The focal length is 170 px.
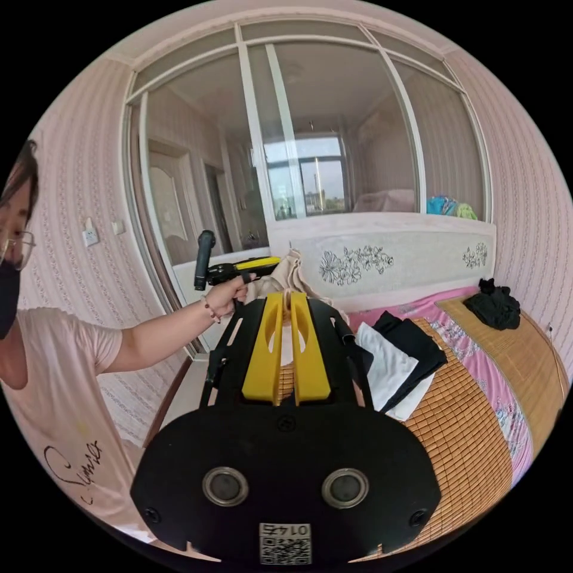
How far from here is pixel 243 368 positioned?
67 millimetres

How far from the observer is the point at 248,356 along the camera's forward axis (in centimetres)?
7.2

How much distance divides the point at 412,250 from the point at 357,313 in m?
0.490

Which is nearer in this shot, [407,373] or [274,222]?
[407,373]

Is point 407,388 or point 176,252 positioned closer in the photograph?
point 407,388

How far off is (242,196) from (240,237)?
0.241 meters

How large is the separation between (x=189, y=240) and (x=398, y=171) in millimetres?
1312

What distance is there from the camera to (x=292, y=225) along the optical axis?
760 mm

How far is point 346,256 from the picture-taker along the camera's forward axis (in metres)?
0.804

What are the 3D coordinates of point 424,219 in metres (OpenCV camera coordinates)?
(0.776, -0.412, 0.713)

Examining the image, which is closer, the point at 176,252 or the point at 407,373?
the point at 407,373

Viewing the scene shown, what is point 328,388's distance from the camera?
60 mm

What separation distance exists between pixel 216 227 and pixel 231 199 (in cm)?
19.4

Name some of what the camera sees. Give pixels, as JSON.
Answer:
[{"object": "beige sweater", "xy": [293, 270]}]

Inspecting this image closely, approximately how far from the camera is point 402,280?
85.3cm

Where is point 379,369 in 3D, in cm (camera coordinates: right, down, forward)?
(25.3, 21.0, 39.2)

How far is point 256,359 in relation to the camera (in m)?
0.071

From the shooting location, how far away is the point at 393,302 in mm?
900
